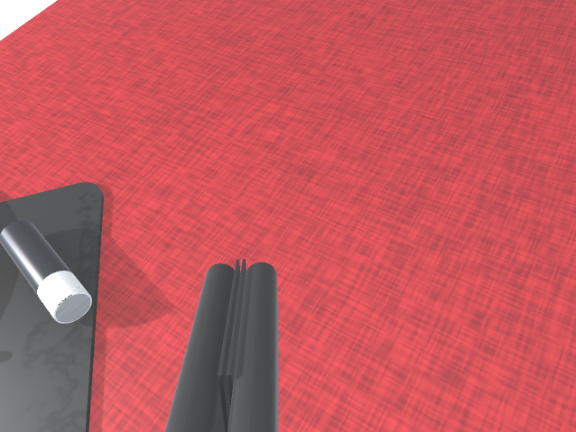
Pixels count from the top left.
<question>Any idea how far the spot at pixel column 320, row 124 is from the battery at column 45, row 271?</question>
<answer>17 cm</answer>
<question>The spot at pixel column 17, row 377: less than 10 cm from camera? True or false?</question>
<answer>false</answer>
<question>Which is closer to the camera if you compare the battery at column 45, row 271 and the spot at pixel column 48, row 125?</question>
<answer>the battery at column 45, row 271</answer>
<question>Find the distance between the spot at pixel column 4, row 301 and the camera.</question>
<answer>24 cm</answer>
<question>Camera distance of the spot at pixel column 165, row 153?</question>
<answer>29 cm</answer>
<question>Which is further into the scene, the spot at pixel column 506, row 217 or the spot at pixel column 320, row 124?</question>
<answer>the spot at pixel column 320, row 124</answer>
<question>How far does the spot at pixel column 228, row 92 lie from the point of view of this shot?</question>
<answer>32 cm</answer>
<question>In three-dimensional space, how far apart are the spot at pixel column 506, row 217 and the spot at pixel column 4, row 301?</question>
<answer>26 cm</answer>
